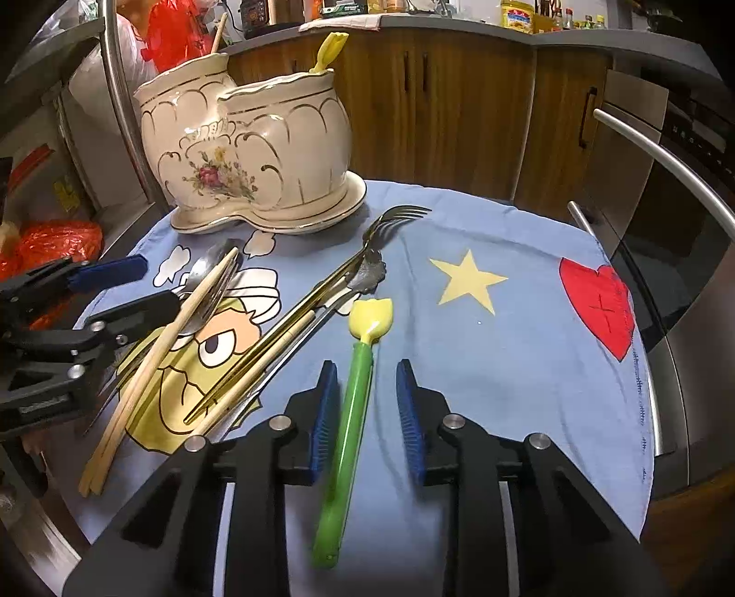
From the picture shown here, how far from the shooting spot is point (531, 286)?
0.529 ft

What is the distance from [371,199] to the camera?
0.233 m

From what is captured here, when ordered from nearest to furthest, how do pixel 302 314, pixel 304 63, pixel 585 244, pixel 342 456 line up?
pixel 342 456 → pixel 302 314 → pixel 585 244 → pixel 304 63

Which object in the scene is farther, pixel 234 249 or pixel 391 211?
pixel 391 211

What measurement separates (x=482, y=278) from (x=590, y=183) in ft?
1.641

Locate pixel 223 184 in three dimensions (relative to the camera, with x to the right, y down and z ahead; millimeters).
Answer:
(-102, -85, 175)

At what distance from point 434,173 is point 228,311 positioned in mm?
1038

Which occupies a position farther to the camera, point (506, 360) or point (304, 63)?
point (304, 63)

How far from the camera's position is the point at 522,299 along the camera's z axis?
156 mm

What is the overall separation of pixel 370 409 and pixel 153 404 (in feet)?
0.417

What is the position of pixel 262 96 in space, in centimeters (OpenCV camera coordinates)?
(-5.7, -11.4, 11.9)

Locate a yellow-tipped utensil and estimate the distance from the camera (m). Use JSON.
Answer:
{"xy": [354, 395], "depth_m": 0.122}

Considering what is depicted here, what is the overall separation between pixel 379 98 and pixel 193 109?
0.902 meters

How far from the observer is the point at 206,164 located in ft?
0.522

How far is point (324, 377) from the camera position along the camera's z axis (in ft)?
0.363

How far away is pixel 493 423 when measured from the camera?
0.111 metres

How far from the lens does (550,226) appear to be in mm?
202

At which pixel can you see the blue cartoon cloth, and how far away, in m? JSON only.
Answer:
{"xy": [506, 349], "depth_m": 0.135}

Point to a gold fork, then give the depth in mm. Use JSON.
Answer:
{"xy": [322, 285], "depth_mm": 168}

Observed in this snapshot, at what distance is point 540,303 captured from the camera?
6.00 inches
